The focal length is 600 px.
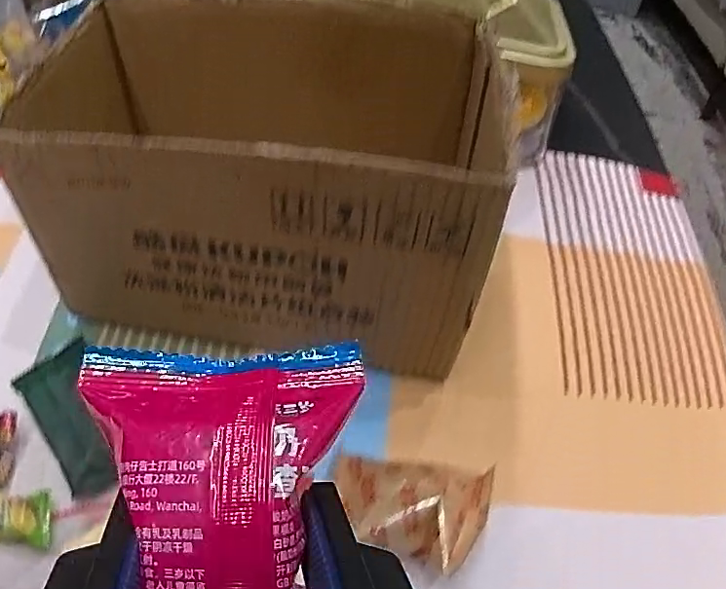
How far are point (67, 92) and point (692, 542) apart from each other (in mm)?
444

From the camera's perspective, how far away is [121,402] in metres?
0.10

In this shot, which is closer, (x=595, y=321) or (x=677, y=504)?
(x=677, y=504)

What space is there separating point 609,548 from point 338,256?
0.709 ft

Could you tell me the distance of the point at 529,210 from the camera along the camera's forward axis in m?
0.43

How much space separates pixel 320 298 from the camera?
28.7 cm

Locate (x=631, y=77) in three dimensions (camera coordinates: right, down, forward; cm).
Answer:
(68.4, -52.9, 131.1)

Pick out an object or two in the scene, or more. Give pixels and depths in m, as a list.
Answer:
- pink bag (219, 496): 0.097 m

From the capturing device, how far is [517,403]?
340 mm

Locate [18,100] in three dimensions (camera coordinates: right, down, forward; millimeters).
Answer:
(-165, -101, 251)

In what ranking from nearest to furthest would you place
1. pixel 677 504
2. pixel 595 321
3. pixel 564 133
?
pixel 677 504 < pixel 595 321 < pixel 564 133

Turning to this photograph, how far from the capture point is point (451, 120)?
1.190 feet

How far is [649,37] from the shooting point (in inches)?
57.46

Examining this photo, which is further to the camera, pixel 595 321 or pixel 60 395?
pixel 595 321

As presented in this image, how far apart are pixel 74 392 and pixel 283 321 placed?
0.13 meters

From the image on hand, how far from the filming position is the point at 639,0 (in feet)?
4.80

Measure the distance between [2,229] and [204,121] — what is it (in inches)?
7.07

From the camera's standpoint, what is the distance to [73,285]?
1.019ft
